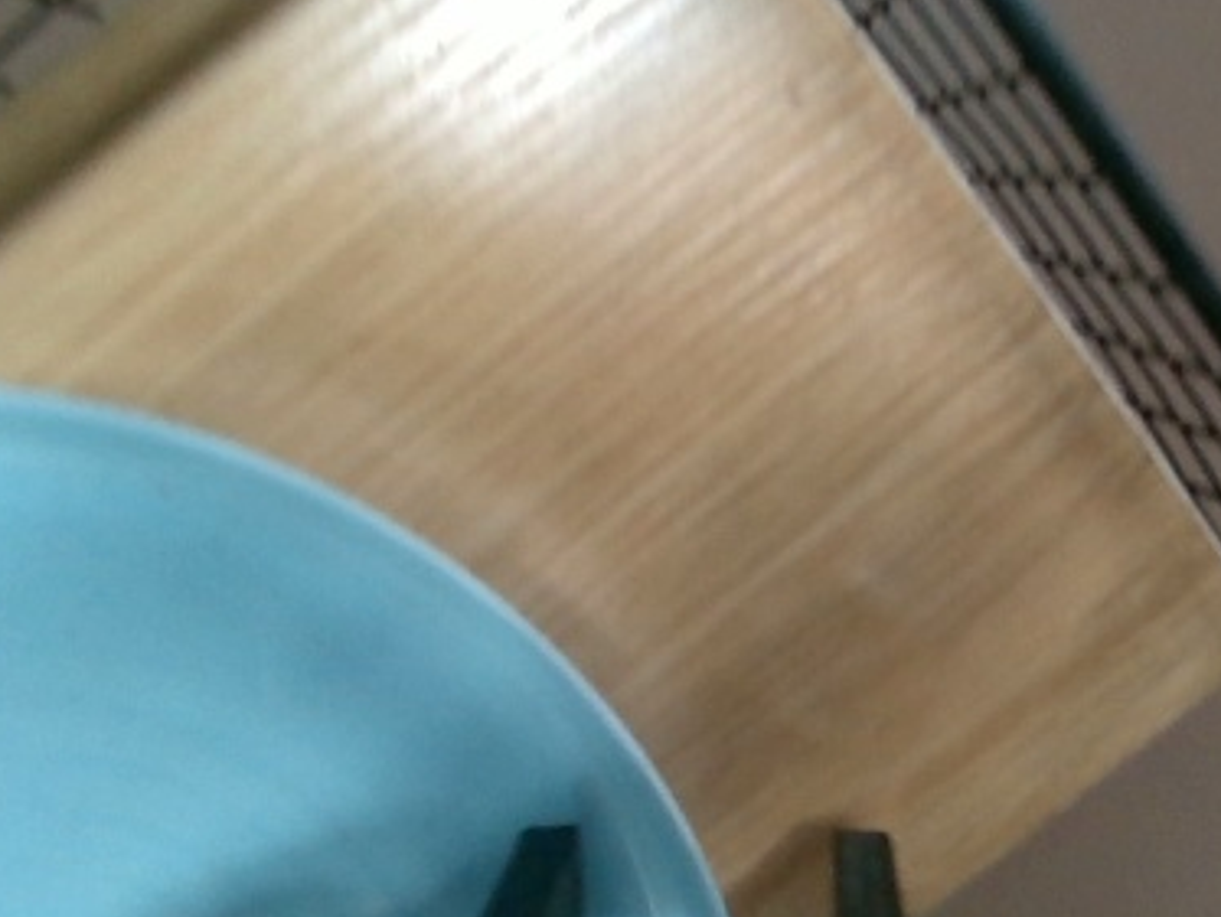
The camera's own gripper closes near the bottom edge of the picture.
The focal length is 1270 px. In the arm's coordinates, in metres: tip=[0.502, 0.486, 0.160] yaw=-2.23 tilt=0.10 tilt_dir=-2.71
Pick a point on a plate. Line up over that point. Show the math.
Plate: at (138, 745)
Where the gripper would land: (715, 911)
Error right in the image ~ -0.069 m
Error up in the image ~ 0.026 m
Image right, in the arm's axes = (cos(yaw), sin(yaw)) = (cos(-2.23), sin(-2.23)) = (-0.612, -0.790)
Image up, in the arm's axes = (-sin(yaw), cos(yaw)) = (0.790, -0.612)
Move = error right * image right + error up * image up = -0.069 * (-0.612, -0.790) + 0.026 * (0.790, -0.612) = (0.063, 0.039) m
Target = tip + move = (0.502, 0.486) + (0.063, 0.039) = (0.565, 0.525) m
Distance to move = sqrt(0.063**2 + 0.039**2) = 0.074 m
Lined up to begin with (within 0.02 m)? 0.074 >= 0.02, so no
